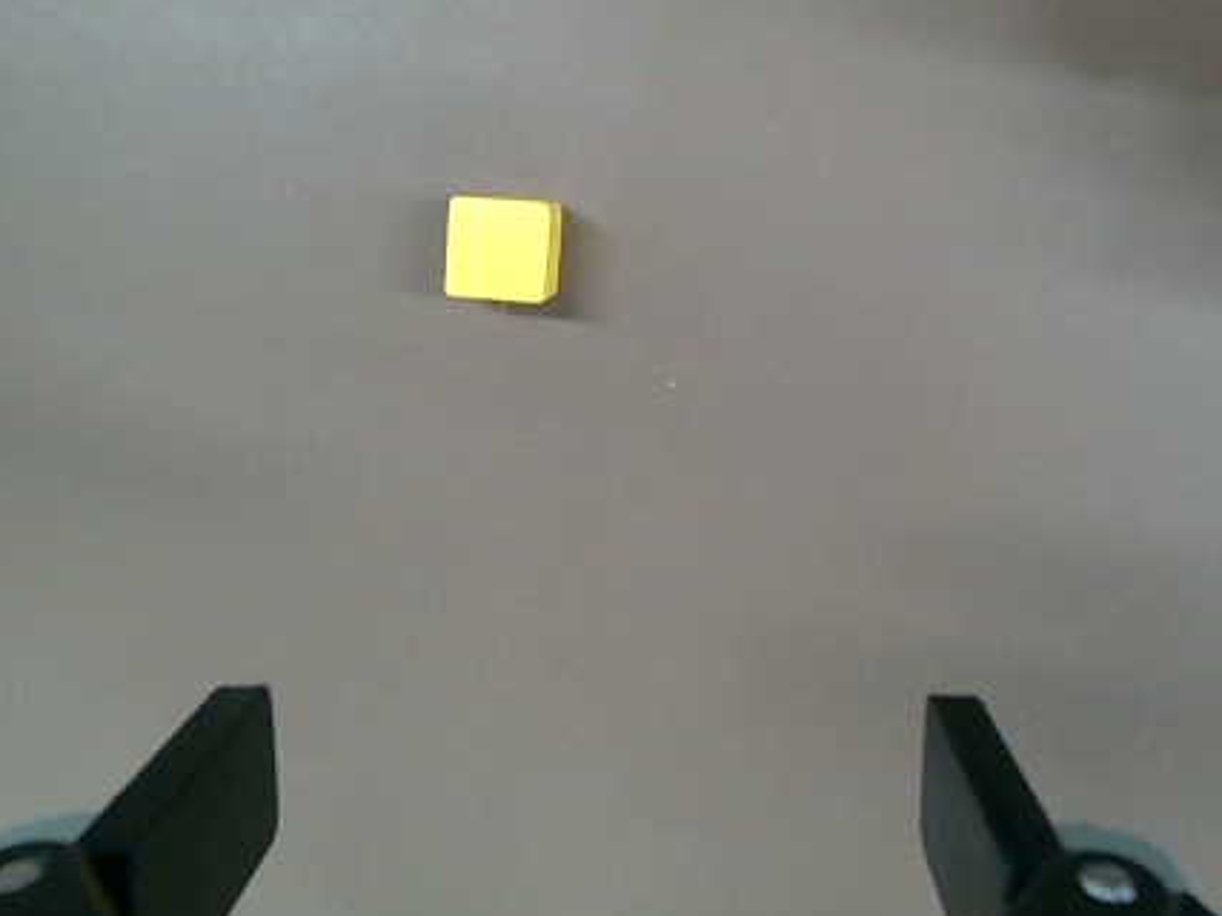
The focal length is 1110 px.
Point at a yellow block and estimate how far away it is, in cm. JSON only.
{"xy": [499, 241], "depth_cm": 54.5}
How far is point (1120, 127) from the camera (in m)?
0.58
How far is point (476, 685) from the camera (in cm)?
61.6
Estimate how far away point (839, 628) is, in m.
0.61
